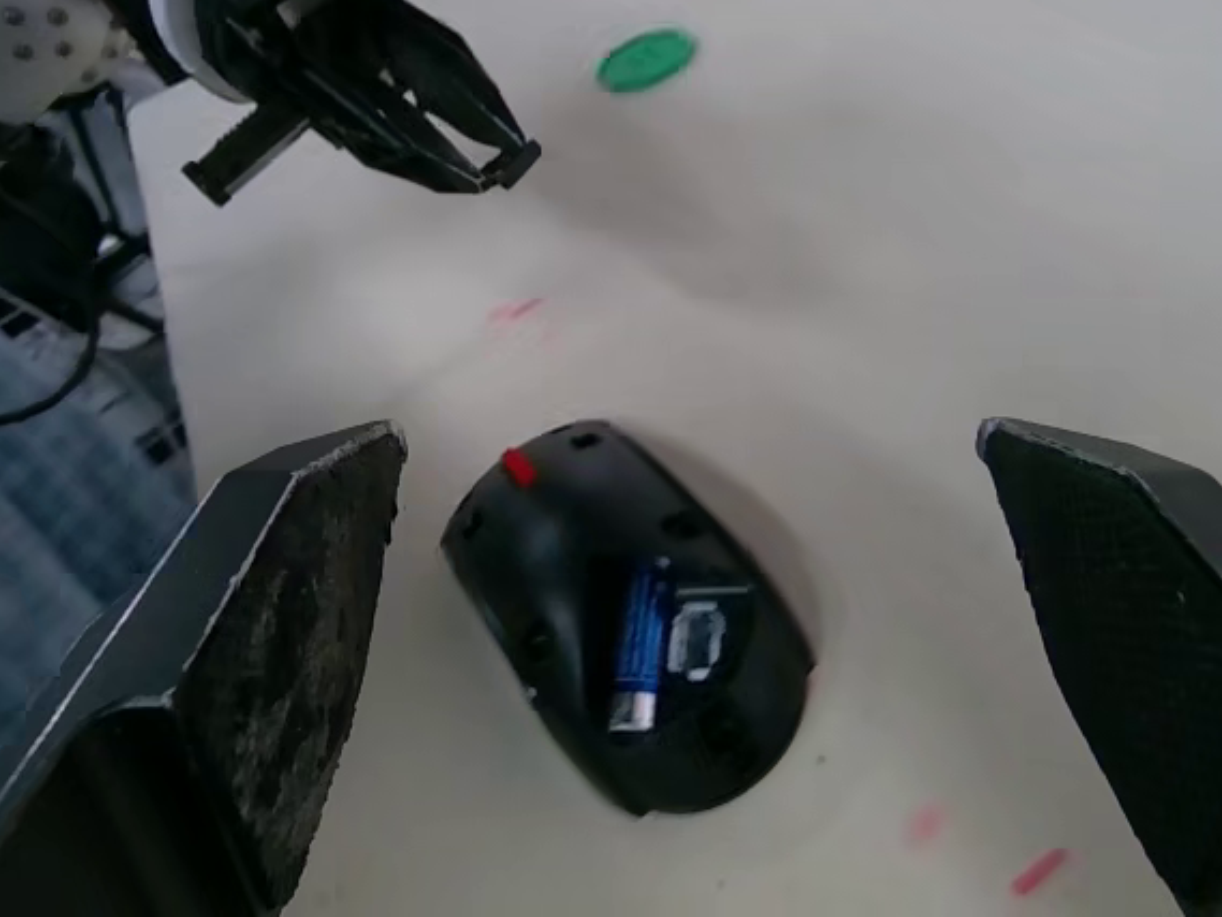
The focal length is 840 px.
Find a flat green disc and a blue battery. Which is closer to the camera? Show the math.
Flat green disc: at (645, 59), depth ≈ 40.5 cm
Blue battery: at (645, 651), depth ≈ 18.1 cm
Compare the depths: 18.1 < 40.5
Closer to the camera: blue battery
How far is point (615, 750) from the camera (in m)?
0.175
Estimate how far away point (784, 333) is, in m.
0.256
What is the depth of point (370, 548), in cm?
8.9
